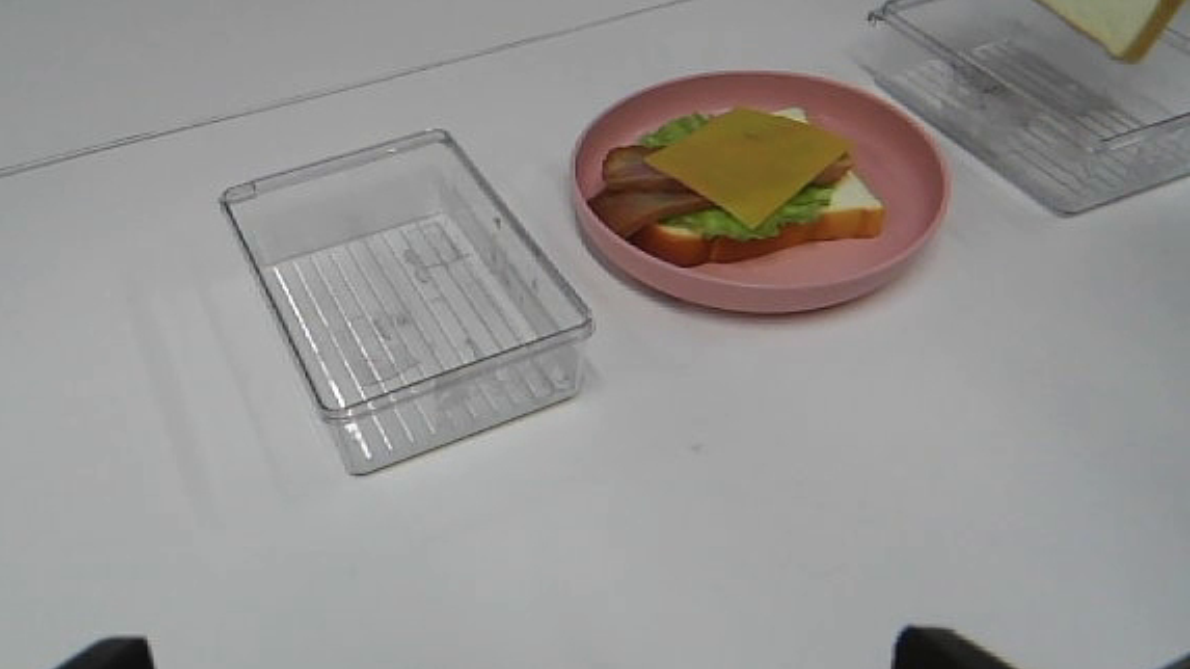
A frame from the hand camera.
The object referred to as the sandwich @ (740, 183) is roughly 147 millimetres long.
